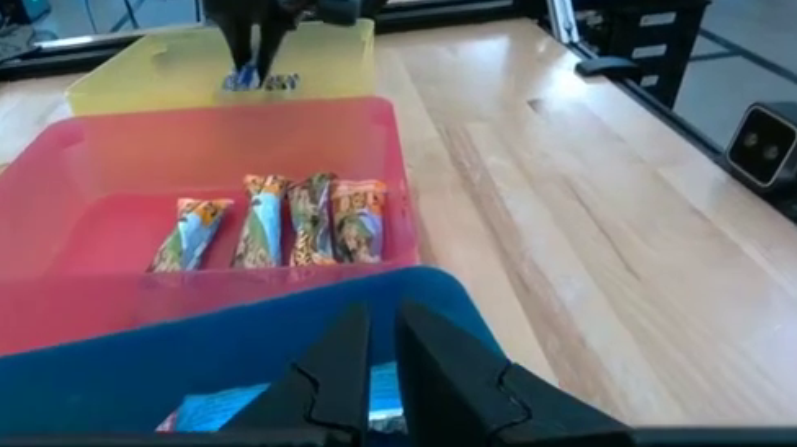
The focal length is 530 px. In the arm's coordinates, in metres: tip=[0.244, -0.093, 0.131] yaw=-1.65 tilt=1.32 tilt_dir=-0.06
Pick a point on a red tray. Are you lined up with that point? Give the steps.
Red tray: pixel (30, 234)
Where the gripper would land if lowered vertically: below the picture
Gap right in the picture ≈ -0.206 m
Gap up in the picture ≈ 0.189 m
Picture right, in the arm's axes = (cos(yaw), sin(yaw)) = (cos(-1.65), sin(-1.65)) = (-0.079, -0.997)
Picture up, in the arm's axes = (-sin(yaw), cos(yaw)) = (0.997, -0.079)
Move = gap right × picture right + gap up × picture up = -0.206 × (-0.079, -0.997) + 0.189 × (0.997, -0.079) = (0.205, 0.190) m
Goal = tip + move = (0.244, -0.093) + (0.205, 0.190) = (0.449, 0.097) m
Length of the move = √(0.205² + 0.190²) = 0.280 m
Lined up (within 0.02 m)? 0.280 ≥ 0.02, so no
